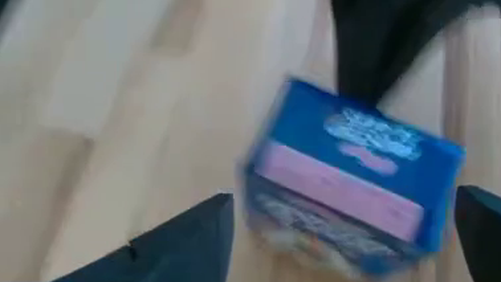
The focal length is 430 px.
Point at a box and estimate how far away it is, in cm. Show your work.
Position in the image: (351, 175)
Edges: (253, 148), (442, 229)
Span in pixels = sqrt((442 - 253)^2 + (229 - 148)^2) = 206 px
Physical span: about 6.9 cm
Depth = focal length * physical span / span in pixels = 430 * 6.9 / 206 = 14.4 cm
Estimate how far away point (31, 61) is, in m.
0.292
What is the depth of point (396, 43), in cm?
17.7
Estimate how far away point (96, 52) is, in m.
0.299
